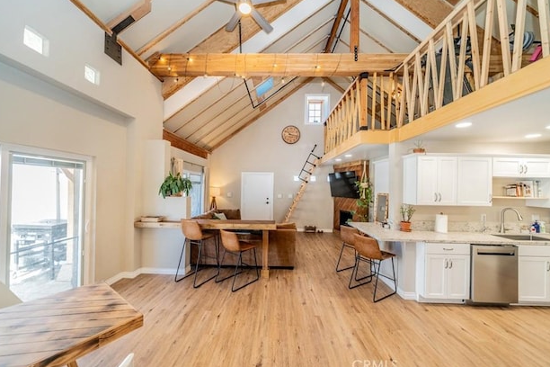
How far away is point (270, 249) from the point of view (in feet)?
14.7

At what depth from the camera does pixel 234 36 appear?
13.7ft

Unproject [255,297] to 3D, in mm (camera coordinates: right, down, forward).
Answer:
(-282, 1625, 3346)

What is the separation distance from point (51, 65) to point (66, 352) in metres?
2.71

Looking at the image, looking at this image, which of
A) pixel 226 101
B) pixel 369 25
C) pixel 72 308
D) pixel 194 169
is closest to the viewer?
pixel 72 308

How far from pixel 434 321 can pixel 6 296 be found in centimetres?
416

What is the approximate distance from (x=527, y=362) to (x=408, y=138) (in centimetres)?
279

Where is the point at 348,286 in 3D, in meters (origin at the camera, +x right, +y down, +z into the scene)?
(1.17, 1.65, 3.79)

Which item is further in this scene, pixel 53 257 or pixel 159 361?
pixel 53 257

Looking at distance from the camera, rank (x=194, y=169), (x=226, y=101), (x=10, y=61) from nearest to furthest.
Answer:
1. (x=10, y=61)
2. (x=226, y=101)
3. (x=194, y=169)

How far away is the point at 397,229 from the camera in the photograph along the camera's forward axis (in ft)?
12.6

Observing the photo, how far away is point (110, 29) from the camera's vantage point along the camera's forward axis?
311cm

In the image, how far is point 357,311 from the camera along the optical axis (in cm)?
303

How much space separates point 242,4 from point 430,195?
3.68 meters

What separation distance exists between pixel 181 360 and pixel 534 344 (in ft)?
11.6

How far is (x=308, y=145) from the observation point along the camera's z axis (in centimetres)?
838

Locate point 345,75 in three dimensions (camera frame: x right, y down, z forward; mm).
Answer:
(1322, -2043, 4394)

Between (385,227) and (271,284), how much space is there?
7.16 ft

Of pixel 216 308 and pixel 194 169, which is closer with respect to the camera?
pixel 216 308

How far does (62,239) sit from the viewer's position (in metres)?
2.91

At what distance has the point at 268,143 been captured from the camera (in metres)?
8.40

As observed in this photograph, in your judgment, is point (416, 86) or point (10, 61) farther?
point (416, 86)

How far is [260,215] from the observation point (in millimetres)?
8425
